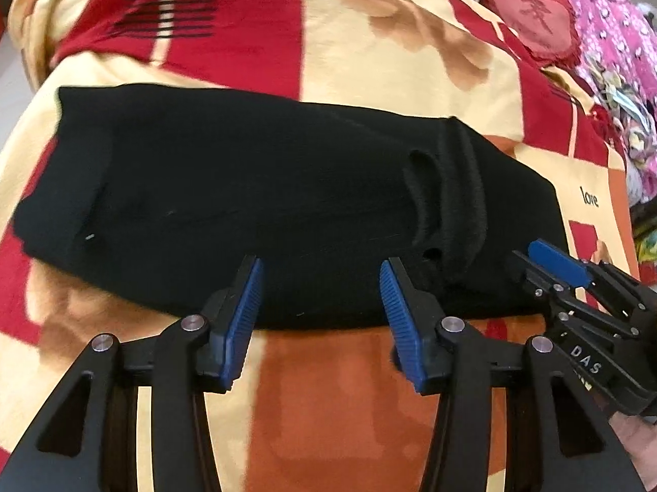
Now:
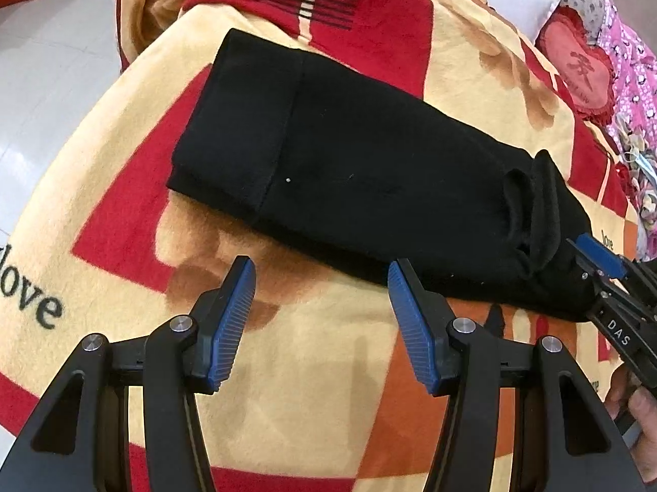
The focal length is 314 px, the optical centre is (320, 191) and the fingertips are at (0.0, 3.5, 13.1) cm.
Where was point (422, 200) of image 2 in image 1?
[267, 221]
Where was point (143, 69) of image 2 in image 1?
[10, 145]
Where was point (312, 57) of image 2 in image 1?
[136, 90]
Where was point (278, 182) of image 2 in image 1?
[81, 241]
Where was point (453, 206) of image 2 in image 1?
[320, 217]
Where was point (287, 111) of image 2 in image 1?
[105, 159]
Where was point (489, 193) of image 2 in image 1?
[384, 187]
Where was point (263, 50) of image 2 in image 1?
[86, 99]
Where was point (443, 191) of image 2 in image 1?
[303, 202]
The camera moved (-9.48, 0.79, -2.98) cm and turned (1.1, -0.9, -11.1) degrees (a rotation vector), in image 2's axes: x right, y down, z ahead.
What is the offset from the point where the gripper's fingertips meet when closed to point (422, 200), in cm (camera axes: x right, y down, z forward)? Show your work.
Same point in image 1: (267, 221)
Lens distortion: small
Without the rotation = (267, 221) rotated by (-1.1, 0.9, 11.1) degrees = (267, 217)
Parallax in x = 267 - 422 = -155 px
Pixels from centre = 267 - 320 = -53 px
Depth = (focal length × move right - pixels from centre × move ahead) / parallax = (314 × (-9.48) - (-53) × (-2.98)) / (-155) = (-2976.72 - 157.94) / (-155) = -3134.66 / (-155) = 20.2 cm
Right of the camera ≈ 6.8 cm
Down from the camera ≈ 0.6 cm
Offset = (right, down, depth) - fingertips = (6.8, 0.6, 20.2) - (0.0, 3.5, 13.1) = (6.8, -2.9, 7.1) cm
Between the fingers? no
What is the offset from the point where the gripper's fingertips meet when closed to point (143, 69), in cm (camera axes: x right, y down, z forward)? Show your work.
Same point in image 1: (10, 145)
Lens distortion: too large to triangulate
Depth by eye ≈ 18.0 cm
Right of the camera ≈ -12.3 cm
Down from the camera ≈ -8.4 cm
Offset = (right, down, depth) - fingertips = (-12.3, -8.4, 18.0) - (0.0, 3.5, 13.1) = (-12.3, -11.9, 4.9) cm
Between the fingers? no
